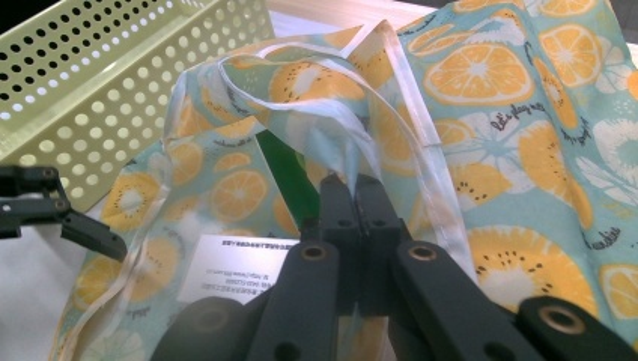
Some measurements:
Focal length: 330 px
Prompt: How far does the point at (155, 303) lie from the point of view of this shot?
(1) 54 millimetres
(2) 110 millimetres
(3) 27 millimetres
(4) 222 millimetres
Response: 4

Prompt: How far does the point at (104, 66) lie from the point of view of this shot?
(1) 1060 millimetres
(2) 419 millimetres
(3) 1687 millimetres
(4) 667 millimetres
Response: 2

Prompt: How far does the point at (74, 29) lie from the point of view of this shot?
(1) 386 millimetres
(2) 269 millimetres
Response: 1

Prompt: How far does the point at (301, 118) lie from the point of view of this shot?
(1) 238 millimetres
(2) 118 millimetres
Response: 2

